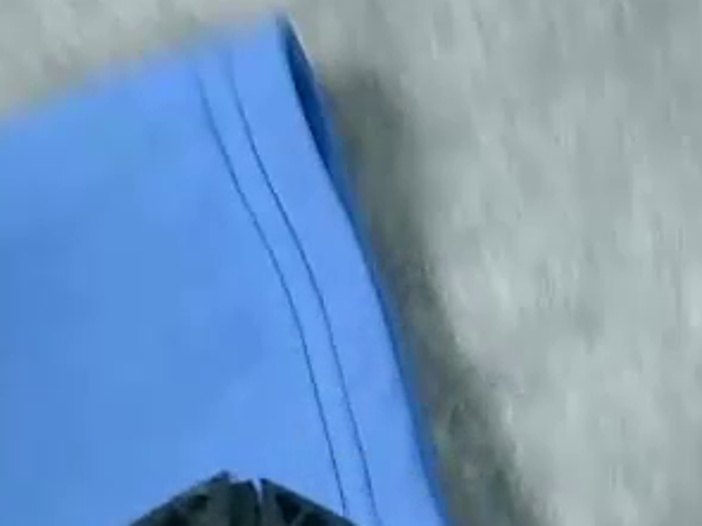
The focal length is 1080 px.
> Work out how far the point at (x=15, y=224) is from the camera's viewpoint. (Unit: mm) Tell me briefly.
Close to 205 mm.
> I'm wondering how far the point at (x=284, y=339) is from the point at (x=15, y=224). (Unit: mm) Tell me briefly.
Best guess: 55 mm.
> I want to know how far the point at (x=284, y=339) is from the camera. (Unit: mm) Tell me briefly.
Around 203 mm.
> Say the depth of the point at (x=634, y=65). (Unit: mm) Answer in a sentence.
Its depth is about 205 mm.
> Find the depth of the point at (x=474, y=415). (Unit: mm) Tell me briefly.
214 mm.
